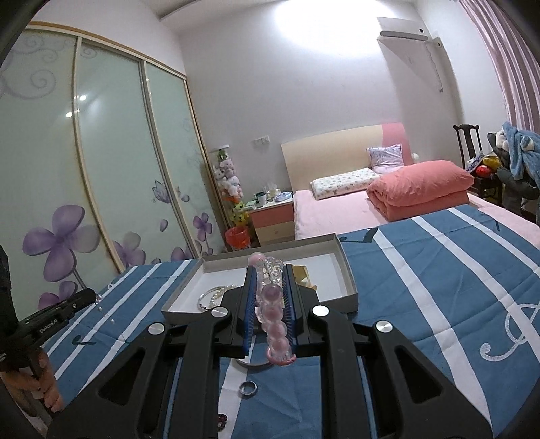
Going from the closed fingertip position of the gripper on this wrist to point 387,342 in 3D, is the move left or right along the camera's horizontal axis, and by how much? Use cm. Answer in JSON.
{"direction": "right", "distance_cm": 3.7}

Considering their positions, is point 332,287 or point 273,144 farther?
point 273,144

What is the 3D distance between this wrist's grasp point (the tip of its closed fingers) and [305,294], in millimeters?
43

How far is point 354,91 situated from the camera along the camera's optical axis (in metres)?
1.886

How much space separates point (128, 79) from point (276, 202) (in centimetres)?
184.7

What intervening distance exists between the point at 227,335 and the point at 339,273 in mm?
322

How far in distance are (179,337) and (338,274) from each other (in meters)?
0.330

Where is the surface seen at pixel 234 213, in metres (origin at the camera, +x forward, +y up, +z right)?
(2.279, 0.062, -0.397)

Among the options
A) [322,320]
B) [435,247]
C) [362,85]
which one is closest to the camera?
[322,320]

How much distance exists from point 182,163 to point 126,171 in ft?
2.407

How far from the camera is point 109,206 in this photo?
0.951 meters

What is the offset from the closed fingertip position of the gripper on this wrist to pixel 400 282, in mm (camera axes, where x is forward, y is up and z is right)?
(144, -64, 205)

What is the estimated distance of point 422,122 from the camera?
183.8cm

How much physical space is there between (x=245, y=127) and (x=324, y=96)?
959 mm

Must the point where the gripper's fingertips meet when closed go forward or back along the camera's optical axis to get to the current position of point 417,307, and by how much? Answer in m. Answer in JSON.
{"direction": "forward", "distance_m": 0.084}

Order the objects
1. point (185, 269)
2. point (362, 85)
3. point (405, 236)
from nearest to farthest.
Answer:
point (405, 236), point (185, 269), point (362, 85)

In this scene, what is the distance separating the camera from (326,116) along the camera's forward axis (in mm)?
2033

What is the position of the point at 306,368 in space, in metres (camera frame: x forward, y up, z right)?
(0.193, -0.172, 0.042)

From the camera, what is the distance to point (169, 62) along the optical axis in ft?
5.369

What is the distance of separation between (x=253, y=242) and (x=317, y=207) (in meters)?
0.941

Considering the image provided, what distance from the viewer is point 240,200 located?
228.8 cm

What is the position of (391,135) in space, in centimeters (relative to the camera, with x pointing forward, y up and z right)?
(191.1, 93.4, 135.4)

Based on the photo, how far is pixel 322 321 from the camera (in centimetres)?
6.7

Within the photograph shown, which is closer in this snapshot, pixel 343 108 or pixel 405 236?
pixel 405 236

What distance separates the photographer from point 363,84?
1.835 meters

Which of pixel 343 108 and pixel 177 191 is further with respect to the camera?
pixel 343 108

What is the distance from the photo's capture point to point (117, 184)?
3.391ft
